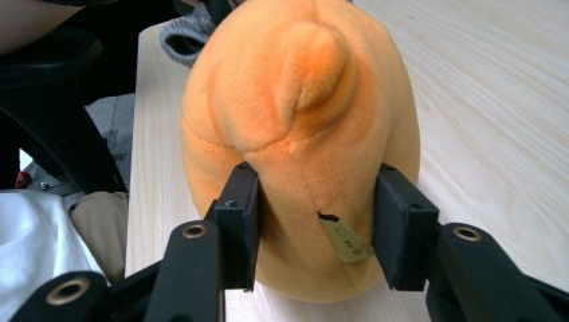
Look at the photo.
Would you say the point at (422, 254) is behind the point at (200, 137), depth-wise, from the camera's view?
A: No
B: Yes
Answer: A
Quick sanity check: the plush located at (302, 134) more than 4 cm out from the camera?
A: Yes
B: No
Answer: A
Tell me the distance between the camera and the point at (90, 207).
A: 60 cm
B: 33 cm
C: 18 cm
D: 10 cm
Answer: B
I need the actual distance from the point at (422, 254) to the plush located at (302, 134), not the on-screen one.
A: 3 cm
B: 4 cm
Answer: B
Depth estimate for the point at (318, 35), please.
A: 7 cm
B: 17 cm
C: 11 cm
Answer: A
How far away does the point at (153, 254) sit from the point where this was shot?
A: 20 cm
B: 32 cm
C: 80 cm
D: 50 cm
Answer: A
Tell which is farther away: the point at (485, 67) or the point at (348, 91).
A: the point at (348, 91)
B: the point at (485, 67)
Answer: B
